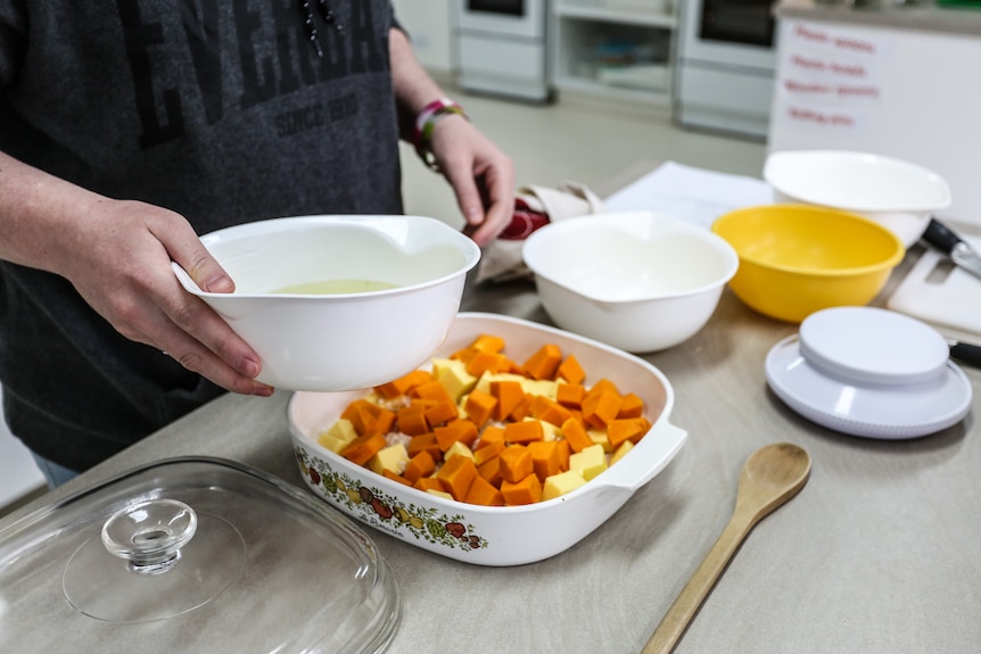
End to end, the white plastic lid located at (868, 375) spans about 0.169 meters.
Comparing how far the white plastic lid located at (868, 375) and the white mixing bowl located at (340, 319) are from the camera, the farther is the white plastic lid.
Between the white baking dish and the pink wristband, the one lying at greater depth is the pink wristband.
As far as I can tell, the yellow bowl located at (806, 257) is 1.341 meters from the camera.
The actual length of the yellow bowl located at (806, 257) is close to 0.186 meters.
The 3D distance between the white mixing bowl located at (340, 319) and the white baking dish located at (492, 521) comes to 0.174 meters.
